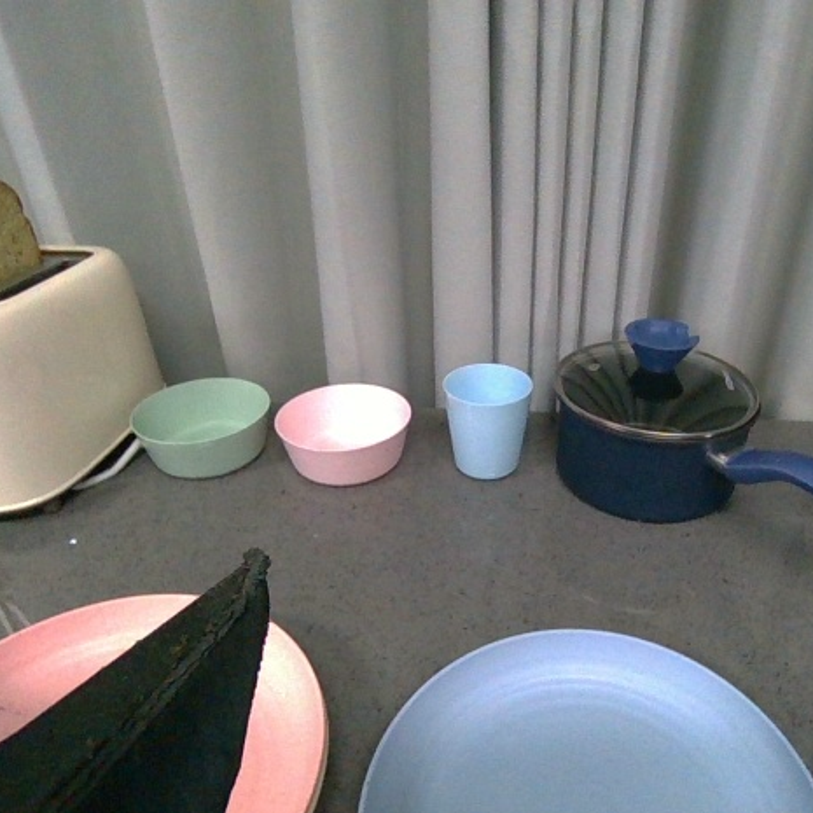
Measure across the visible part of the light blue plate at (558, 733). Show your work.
Real size ~ 20.8 cm
Opposite edges: (385, 734), (782, 734)
Apparent size = 782 - 385 = 397 px
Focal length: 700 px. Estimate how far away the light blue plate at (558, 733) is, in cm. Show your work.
Depth = focal length * real size / apparent size = 700 * 20.8 / 397 = 36.7 cm
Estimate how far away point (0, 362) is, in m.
0.496
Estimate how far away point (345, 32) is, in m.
0.544
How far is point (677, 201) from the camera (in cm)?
63.7
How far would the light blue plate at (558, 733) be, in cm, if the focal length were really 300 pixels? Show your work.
Depth = focal length * real size / apparent size = 300 * 20.8 / 397 = 15.7 cm
